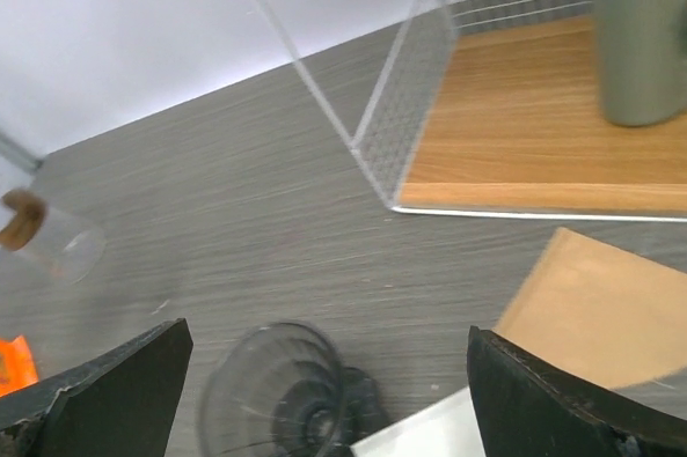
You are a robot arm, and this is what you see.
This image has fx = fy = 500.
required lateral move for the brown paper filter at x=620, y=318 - Right.
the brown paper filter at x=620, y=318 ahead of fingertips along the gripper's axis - 9.1 centimeters.
